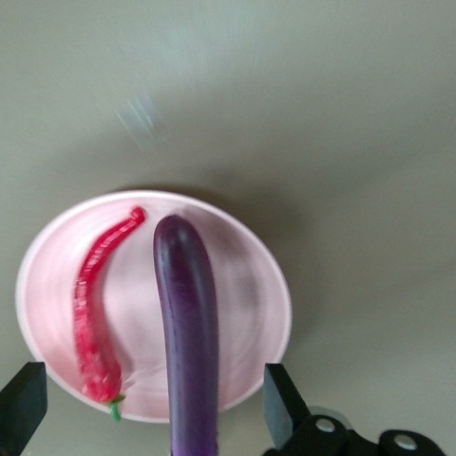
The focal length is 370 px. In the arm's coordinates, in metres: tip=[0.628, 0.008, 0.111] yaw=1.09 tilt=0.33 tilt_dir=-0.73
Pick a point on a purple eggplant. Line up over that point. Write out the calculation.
Purple eggplant: at (188, 323)
Spot straight below the gripper: (173, 281)
Offset right in the image ≈ 0.009 m
Offset up in the image ≈ -0.030 m
Image right, in the arm's axes = (cos(yaw), sin(yaw)) = (cos(1.09), sin(1.09)) = (0.462, 0.887)
Image up, in the arm's axes = (-sin(yaw), cos(yaw)) = (-0.887, 0.462)
Move = offset right × image right + offset up × image up = 0.009 × (0.462, 0.887) + (-0.030) × (-0.887, 0.462) = (0.031, -0.006) m
Goal = tip + move = (0.628, 0.008) + (0.031, -0.006) = (0.659, 0.002) m
Distance to move = √(0.031² + (-0.006)²) = 0.032 m
Lined up to begin with (within 0.02 m)? 0.032 ≥ 0.02, so no
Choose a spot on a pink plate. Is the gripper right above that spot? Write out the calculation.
Pink plate: at (252, 303)
Spot straight below the gripper: (173, 281)
Offset right in the image ≈ 0.054 m
Offset up in the image ≈ -0.035 m
Image right, in the arm's axes = (cos(yaw), sin(yaw)) = (cos(1.09), sin(1.09)) = (0.462, 0.887)
Image up, in the arm's axes = (-sin(yaw), cos(yaw)) = (-0.887, 0.462)
Move = offset right × image right + offset up × image up = 0.054 × (0.462, 0.887) + (-0.035) × (-0.887, 0.462) = (0.056, 0.032) m
Goal = tip + move = (0.628, 0.008) + (0.056, 0.032) = (0.684, 0.040) m
Distance to move = √(0.056² + 0.032²) = 0.064 m
Lined up (within 0.02 m)? 0.064 ≥ 0.02, so no
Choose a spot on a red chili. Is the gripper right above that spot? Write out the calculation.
Red chili: at (93, 303)
Spot straight below the gripper: (173, 281)
Offset right in the image ≈ -0.062 m
Offset up in the image ≈ -0.034 m
Image right, in the arm's axes = (cos(yaw), sin(yaw)) = (cos(1.09), sin(1.09)) = (0.462, 0.887)
Image up, in the arm's axes = (-sin(yaw), cos(yaw)) = (-0.887, 0.462)
Move = offset right × image right + offset up × image up = -0.062 × (0.462, 0.887) + (-0.034) × (-0.887, 0.462) = (0.002, -0.071) m
Goal = tip + move = (0.628, 0.008) + (0.002, -0.071) = (0.630, -0.063) m
Distance to move = √(0.002² + (-0.071)²) = 0.071 m
Lined up (within 0.02 m)? 0.071 ≥ 0.02, so no
